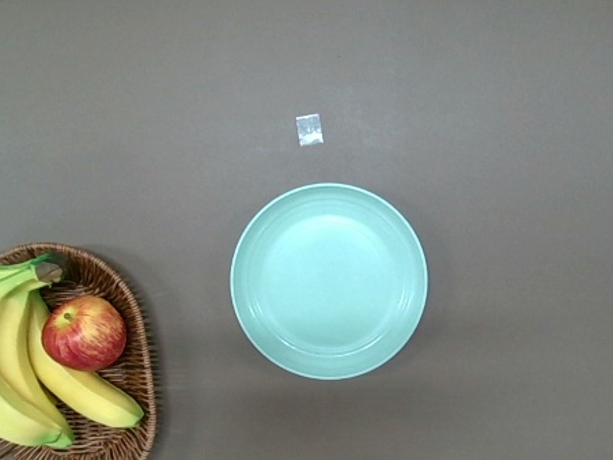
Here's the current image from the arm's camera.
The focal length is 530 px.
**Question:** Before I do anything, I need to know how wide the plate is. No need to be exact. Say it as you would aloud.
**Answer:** Twenty centimetres.

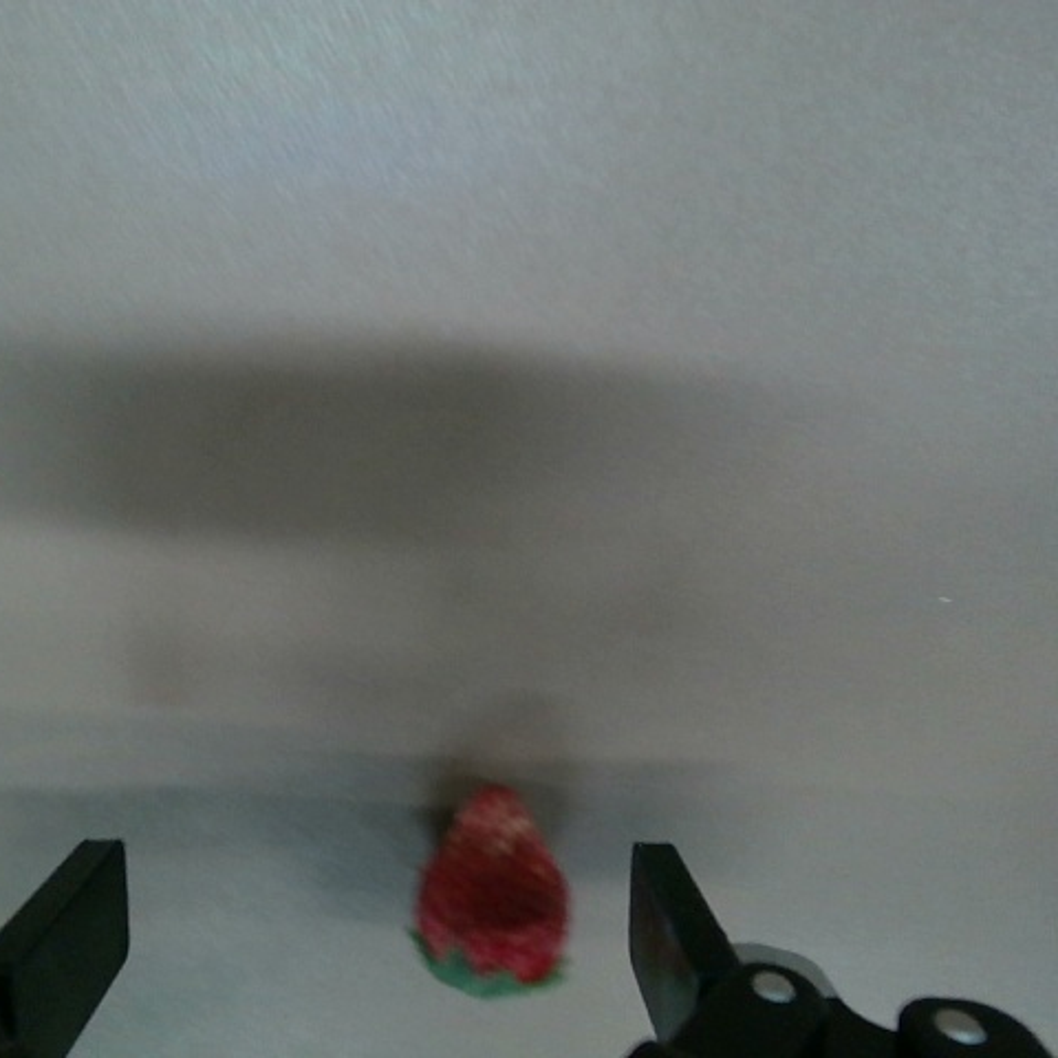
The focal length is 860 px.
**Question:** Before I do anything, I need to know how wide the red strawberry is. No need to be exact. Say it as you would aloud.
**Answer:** Three centimetres.

